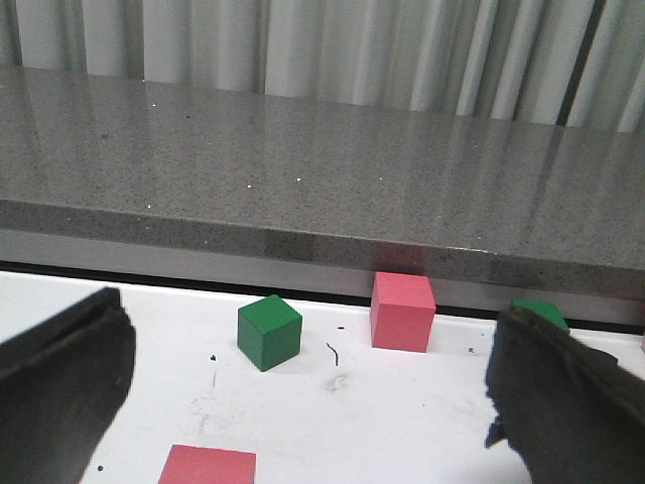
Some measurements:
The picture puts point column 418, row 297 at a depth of 0.526 m.
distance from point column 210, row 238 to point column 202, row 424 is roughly 0.213 m
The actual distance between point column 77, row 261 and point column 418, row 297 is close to 0.410 m.
